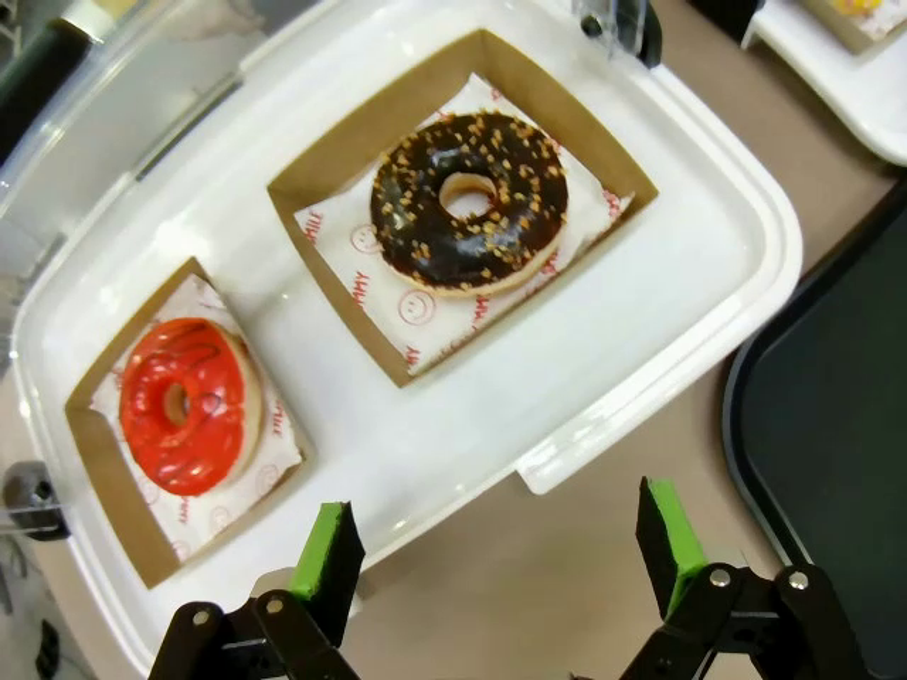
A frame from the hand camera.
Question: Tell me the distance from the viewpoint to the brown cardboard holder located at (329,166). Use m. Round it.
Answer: 0.25 metres.

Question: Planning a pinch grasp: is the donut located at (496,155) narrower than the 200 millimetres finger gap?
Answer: Yep.

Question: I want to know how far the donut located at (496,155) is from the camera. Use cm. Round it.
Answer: 22 centimetres.

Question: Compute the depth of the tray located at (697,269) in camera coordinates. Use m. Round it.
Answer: 0.23 metres.

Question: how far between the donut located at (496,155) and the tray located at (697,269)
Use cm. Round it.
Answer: 11 centimetres.

